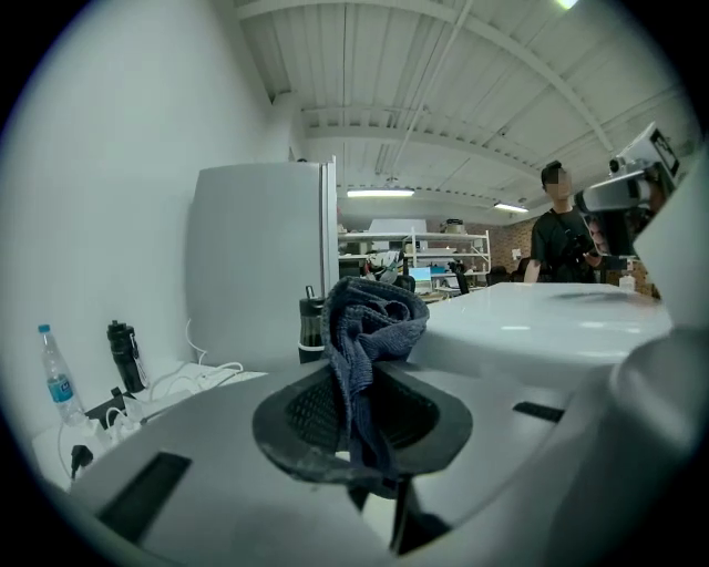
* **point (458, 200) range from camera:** 333.0 cm.
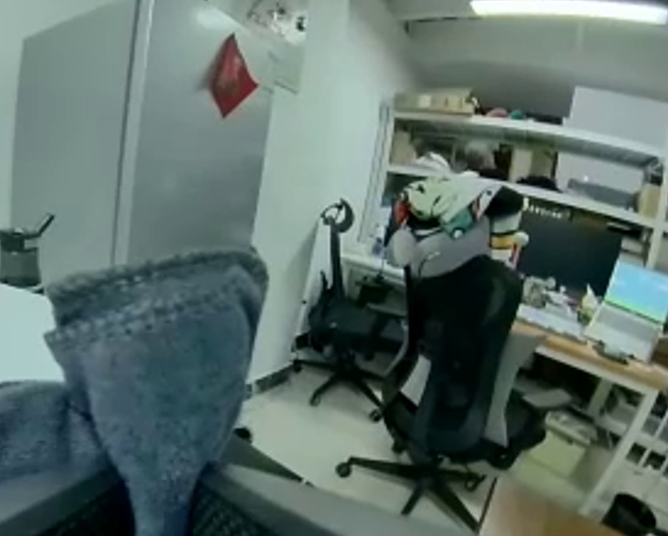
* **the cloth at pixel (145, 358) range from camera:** 7.0 cm.
